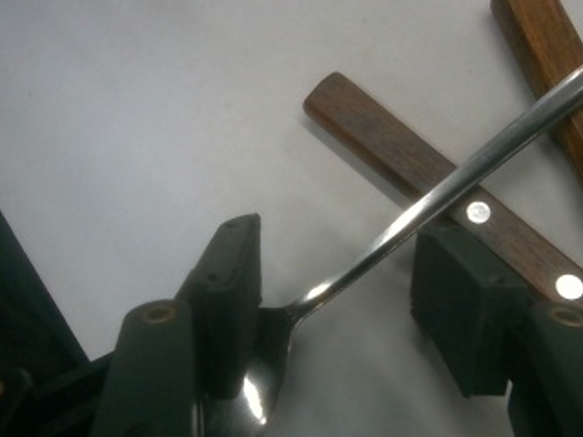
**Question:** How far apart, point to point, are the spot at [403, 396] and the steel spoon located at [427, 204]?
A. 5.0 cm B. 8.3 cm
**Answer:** A.

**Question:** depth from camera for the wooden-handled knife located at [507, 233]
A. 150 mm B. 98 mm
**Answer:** B.

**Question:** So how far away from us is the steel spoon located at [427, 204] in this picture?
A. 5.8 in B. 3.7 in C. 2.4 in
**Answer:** B.

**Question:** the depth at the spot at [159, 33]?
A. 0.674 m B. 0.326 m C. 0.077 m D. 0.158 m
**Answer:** D.

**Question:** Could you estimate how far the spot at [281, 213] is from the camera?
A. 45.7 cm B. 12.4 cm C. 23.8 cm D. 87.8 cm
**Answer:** B.

